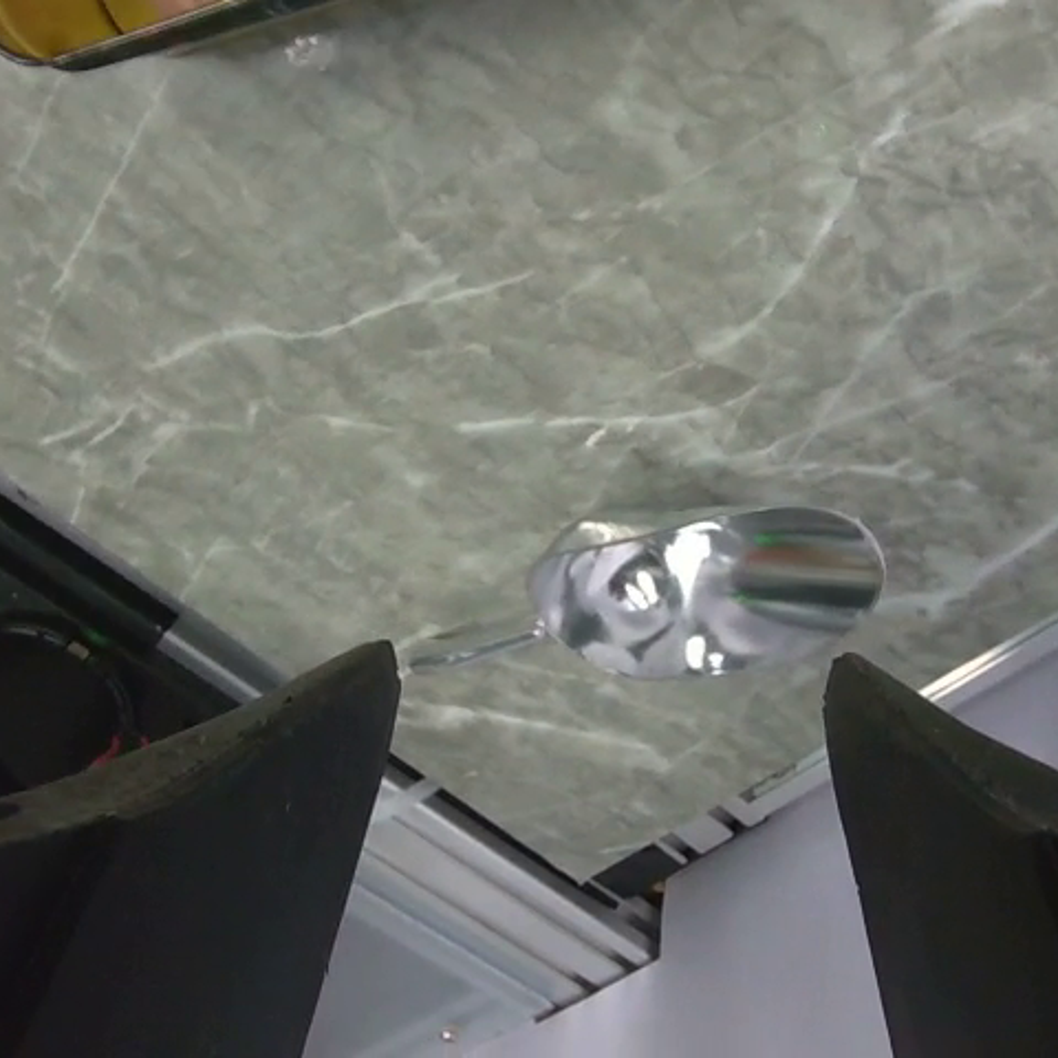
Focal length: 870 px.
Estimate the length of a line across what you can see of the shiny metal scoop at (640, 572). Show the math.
Physical size ≈ 5.5 cm
Edges: (637, 513), (647, 678)
Size in pixels = sqrt((647 - 637)^2 + (678 - 513)^2) = 165 px
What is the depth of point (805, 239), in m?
0.243
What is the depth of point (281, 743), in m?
0.093
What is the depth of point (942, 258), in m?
0.243
